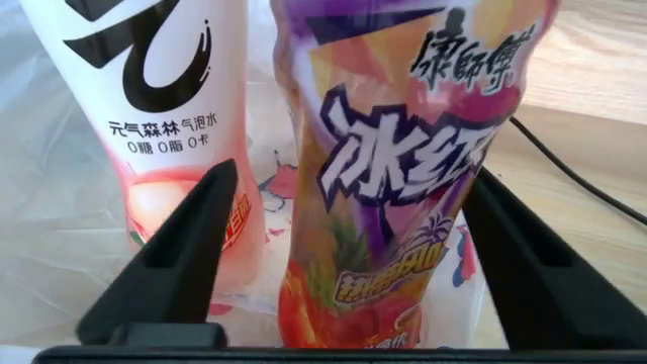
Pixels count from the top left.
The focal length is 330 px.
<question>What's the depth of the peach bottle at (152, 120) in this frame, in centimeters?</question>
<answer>Approx. 9.8 cm.</answer>
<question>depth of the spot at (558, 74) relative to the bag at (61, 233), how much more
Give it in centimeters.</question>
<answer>Approx. 18.0 cm.</answer>
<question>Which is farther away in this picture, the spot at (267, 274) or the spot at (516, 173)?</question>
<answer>The spot at (516, 173).</answer>
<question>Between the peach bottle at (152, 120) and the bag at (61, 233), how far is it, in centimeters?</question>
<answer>Approx. 12.5 cm.</answer>
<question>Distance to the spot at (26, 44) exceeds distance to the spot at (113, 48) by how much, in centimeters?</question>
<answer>Approx. 6.5 cm.</answer>
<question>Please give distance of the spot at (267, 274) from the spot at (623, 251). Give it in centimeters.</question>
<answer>Approx. 22.4 cm.</answer>
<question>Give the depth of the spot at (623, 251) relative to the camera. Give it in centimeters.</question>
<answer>Approx. 21.0 cm.</answer>
